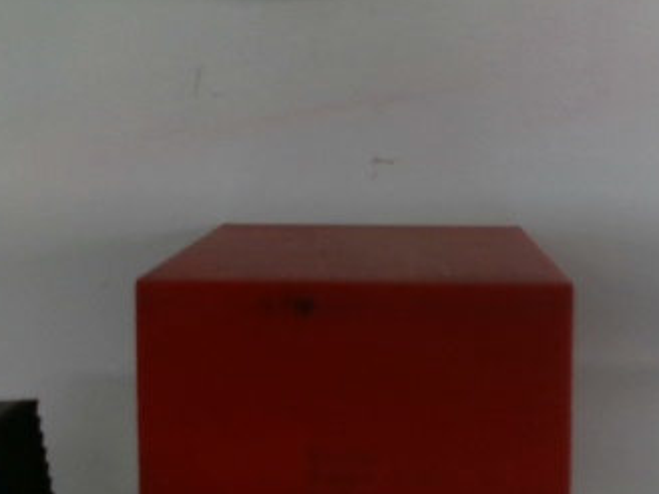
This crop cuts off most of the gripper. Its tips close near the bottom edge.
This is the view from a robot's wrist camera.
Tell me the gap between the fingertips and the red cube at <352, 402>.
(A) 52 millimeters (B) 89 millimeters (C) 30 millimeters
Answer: C
